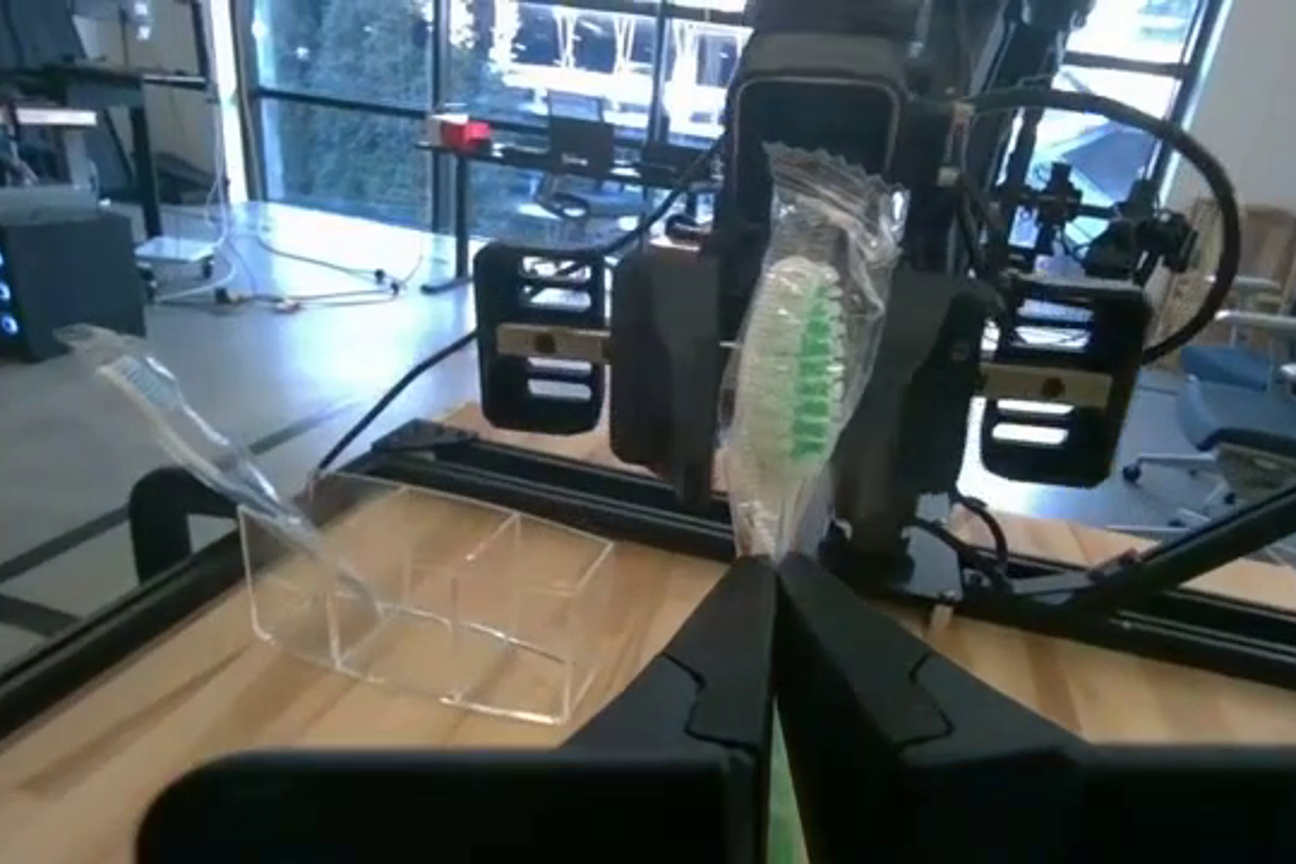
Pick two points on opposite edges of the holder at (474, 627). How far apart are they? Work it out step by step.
Actual size ≈ 19.2 cm
Opposite edges: (246, 552), (599, 635)
Size in the image = √((599 − 246)² + (635 − 552)²) = 363 px
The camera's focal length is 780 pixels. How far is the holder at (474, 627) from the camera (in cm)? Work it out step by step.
Depth = focal length × actual size ÷ size in the image = 780 × 19.2 ÷ 363 = 41.3 cm
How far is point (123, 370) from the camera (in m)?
0.326
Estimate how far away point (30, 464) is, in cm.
212.6
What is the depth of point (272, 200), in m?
4.639
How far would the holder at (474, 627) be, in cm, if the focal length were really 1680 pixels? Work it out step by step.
Depth = focal length × actual size ÷ size in the image = 1680 × 19.2 ÷ 363 = 88.9 cm
